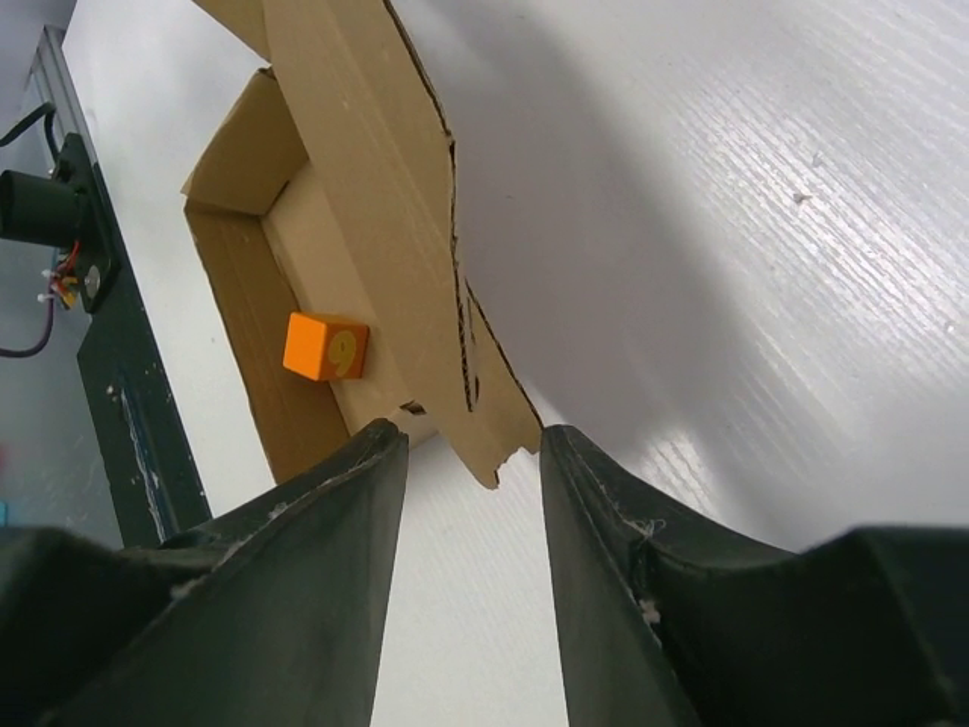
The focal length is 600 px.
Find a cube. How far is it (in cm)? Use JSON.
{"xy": [324, 346], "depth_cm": 28.7}
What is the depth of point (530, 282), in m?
0.251
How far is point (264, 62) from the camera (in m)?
0.387
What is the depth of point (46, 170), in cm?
65.2
